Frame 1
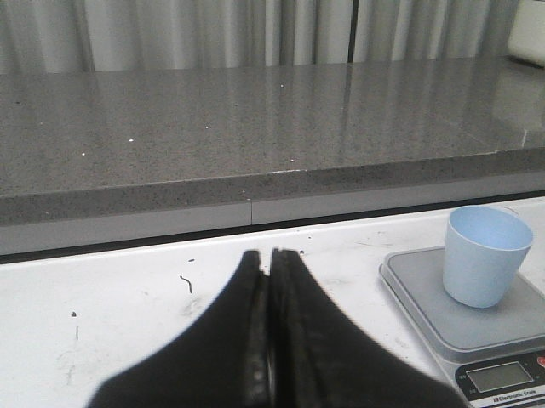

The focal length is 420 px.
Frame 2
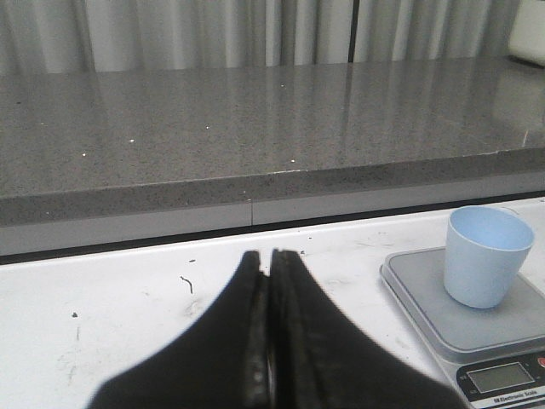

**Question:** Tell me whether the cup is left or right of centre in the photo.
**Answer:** right

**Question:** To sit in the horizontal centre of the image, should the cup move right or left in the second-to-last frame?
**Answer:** left

